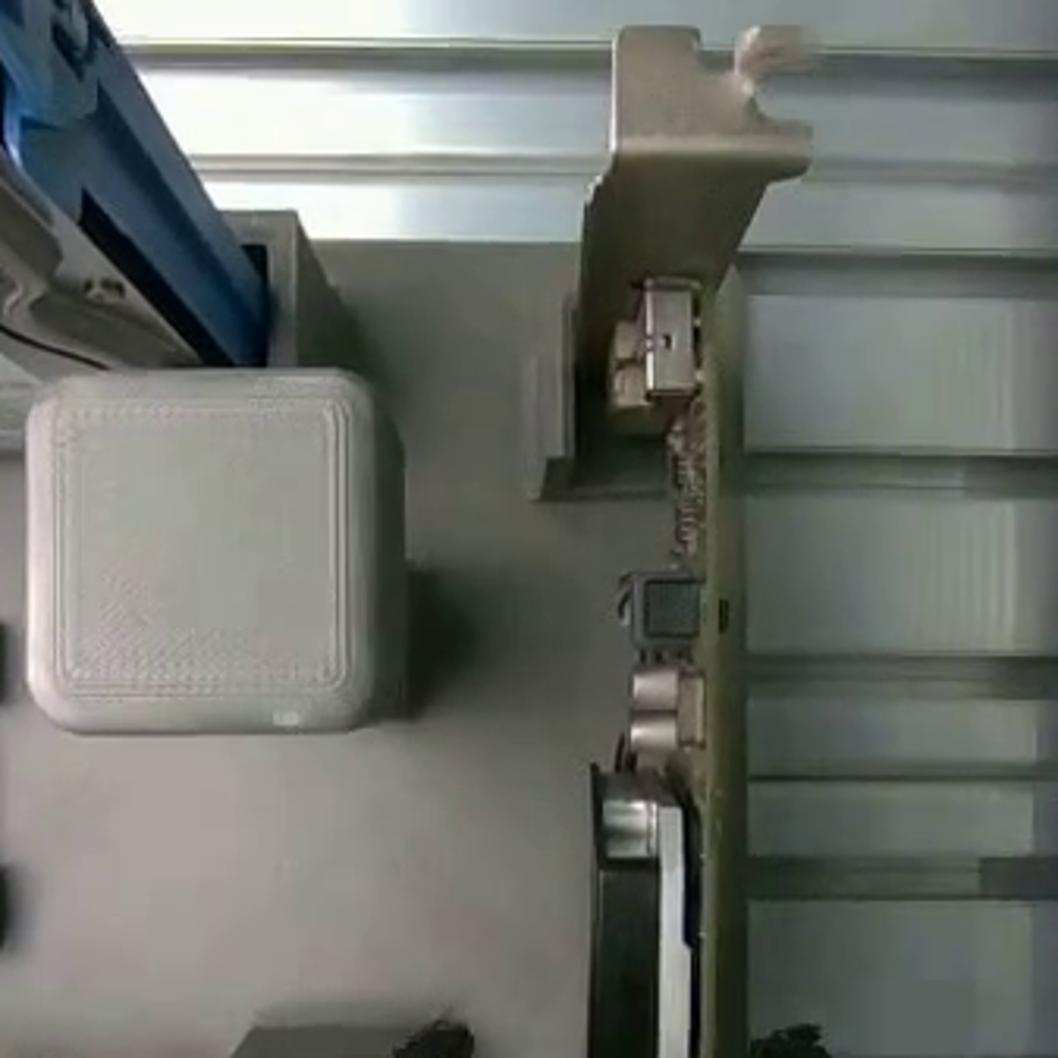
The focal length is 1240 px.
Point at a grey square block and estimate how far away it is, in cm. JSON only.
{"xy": [215, 550], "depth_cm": 9.5}
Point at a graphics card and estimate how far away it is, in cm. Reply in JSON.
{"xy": [645, 959], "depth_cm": 16.1}
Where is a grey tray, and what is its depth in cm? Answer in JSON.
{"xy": [459, 839], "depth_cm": 23.8}
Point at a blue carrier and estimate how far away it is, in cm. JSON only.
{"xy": [80, 114], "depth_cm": 11.5}
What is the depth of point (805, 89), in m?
0.243
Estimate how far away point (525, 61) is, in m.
0.242
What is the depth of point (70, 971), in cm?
23.5
